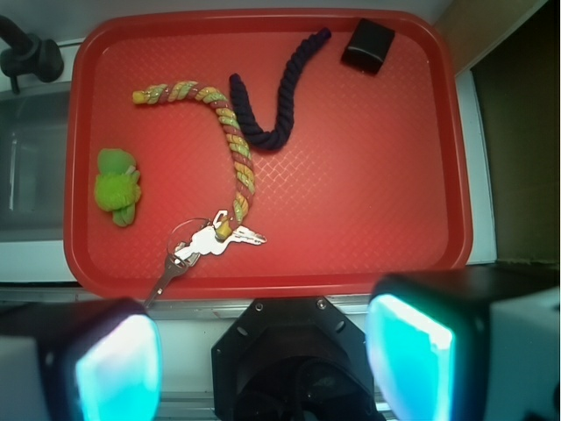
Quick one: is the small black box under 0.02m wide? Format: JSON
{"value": false}
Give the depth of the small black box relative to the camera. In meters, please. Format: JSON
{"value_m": 0.301}
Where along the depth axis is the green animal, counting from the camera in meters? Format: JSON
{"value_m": 0.287}
